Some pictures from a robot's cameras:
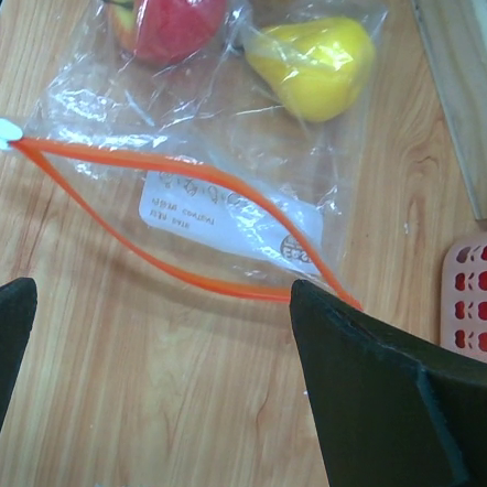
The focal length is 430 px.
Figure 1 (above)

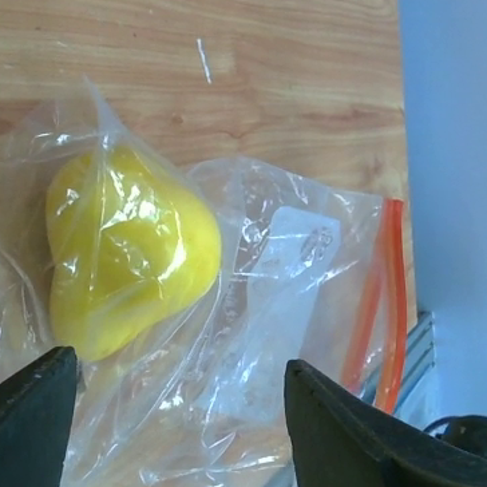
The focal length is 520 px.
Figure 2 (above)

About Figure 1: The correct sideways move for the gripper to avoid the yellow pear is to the left.
